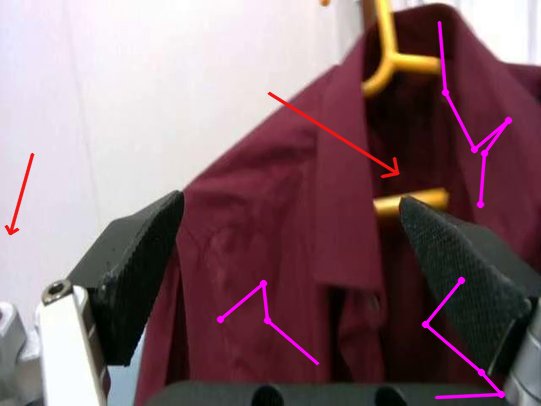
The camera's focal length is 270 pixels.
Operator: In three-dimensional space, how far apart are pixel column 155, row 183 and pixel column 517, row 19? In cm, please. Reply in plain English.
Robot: Pixel column 155, row 183 and pixel column 517, row 19 are 87.2cm apart.
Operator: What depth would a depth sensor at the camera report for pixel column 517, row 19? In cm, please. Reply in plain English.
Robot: The distance from the camera to pixel column 517, row 19 is 61.5cm.
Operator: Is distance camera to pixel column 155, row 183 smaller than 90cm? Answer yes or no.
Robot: Yes
